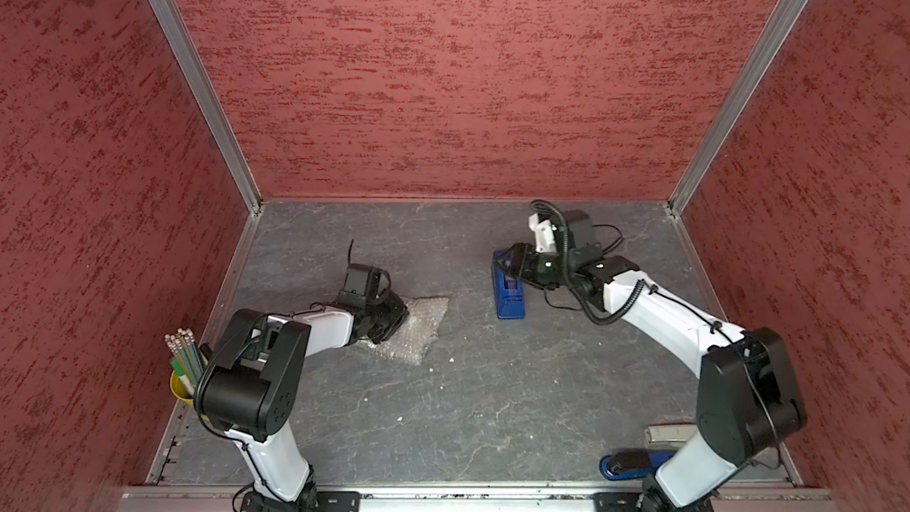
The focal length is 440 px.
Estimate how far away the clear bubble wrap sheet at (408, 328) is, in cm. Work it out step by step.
Opposite edges: (395, 361), (422, 296)
Physical span ≈ 15.4 cm
Span in the image = √((422 − 395)² + (361 − 296)²) = 70 px
Depth = focal length × physical span / span in the image = 440 × 15.4 / 70 = 96.8 cm
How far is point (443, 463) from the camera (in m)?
0.813
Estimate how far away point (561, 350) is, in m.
0.963
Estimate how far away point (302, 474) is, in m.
0.647
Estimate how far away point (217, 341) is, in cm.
98.9
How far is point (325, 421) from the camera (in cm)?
86.0
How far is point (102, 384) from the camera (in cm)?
72.4
